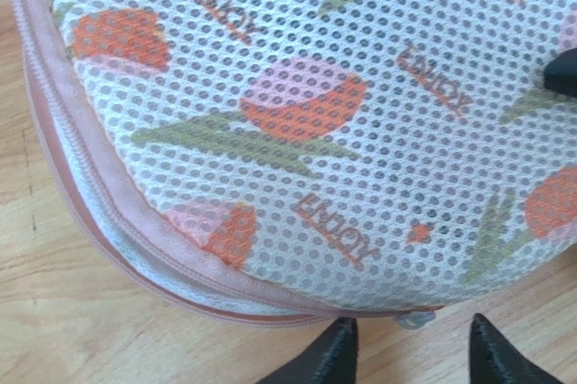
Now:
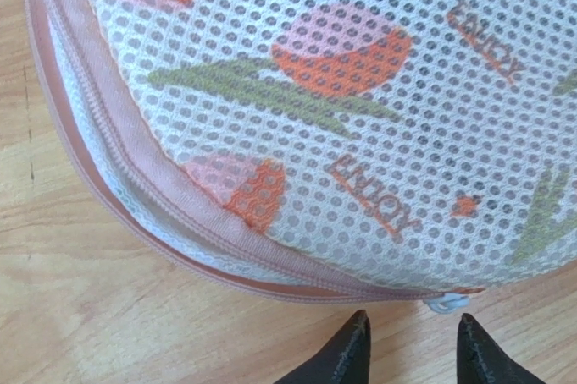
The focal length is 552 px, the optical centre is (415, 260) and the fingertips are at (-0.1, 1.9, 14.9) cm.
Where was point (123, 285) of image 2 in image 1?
[122, 323]
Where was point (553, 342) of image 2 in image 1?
[533, 350]
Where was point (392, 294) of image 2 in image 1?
[361, 314]
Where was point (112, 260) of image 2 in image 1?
[111, 300]
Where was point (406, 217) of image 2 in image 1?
[366, 247]
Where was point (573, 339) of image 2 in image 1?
[552, 347]
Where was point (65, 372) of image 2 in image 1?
out of view
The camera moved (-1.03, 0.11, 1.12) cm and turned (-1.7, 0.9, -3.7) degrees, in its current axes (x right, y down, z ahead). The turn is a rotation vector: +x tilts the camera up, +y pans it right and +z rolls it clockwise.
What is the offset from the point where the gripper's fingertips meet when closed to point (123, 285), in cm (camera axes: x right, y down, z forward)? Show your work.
In image 1: (122, 323)
Lens distortion: small
With the camera's turn undone = (122, 323) rotated by (1.7, -0.9, 3.7) degrees = (109, 288)
Parallax in x = 109 - 123 = -14 px
Pixels from centre = 109 - 415 = -306 px
Depth = (focal length * move right - pixels from centre * move ahead) / parallax = (552 * (-1.03) - (-306) * 1.12) / (-14) = (-568.56 - (-342.72)) / (-14) = -225.84 / (-14) = 16.1 cm
Right of the camera = (x - centre x) * depth / focal length = (123 - 415) * 16.1 / 552 = -8.5 cm
Down from the camera = (y - centre y) * depth / focal length = (285 - 260) * 16.1 / 552 = 0.7 cm
From the fingertips = (right, down, depth) - fingertips = (-8.5, 0.7, 16.1) - (-0.1, 1.9, 14.9) = (-8.4, -1.2, 1.2) cm
Would closing now pinch that exact spot? no
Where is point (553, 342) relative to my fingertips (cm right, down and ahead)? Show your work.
In image 1: (533, 350)
Lens distortion: small
With the camera's turn undone = (533, 350) rotated by (1.7, -0.9, 3.7) degrees = (518, 340)
Parallax in x = 518 - 553 = -35 px
Pixels from centre = 518 - 415 = 103 px
Depth = (focal length * move right - pixels from centre * move ahead) / parallax = (552 * (-1.03) - 103 * 1.12) / (-35) = (-568.56 - 115.36) / (-35) = -683.92 / (-35) = 19.5 cm
Right of the camera = (x - centre x) * depth / focal length = (553 - 415) * 19.5 / 552 = 4.9 cm
Down from the camera = (y - centre y) * depth / focal length = (342 - 260) * 19.5 / 552 = 2.9 cm
From the fingertips = (right, down, depth) - fingertips = (4.9, 2.9, 19.5) - (-0.1, 1.9, 14.9) = (5.0, 1.0, 4.6) cm
Would closing now pinch that exact spot? no
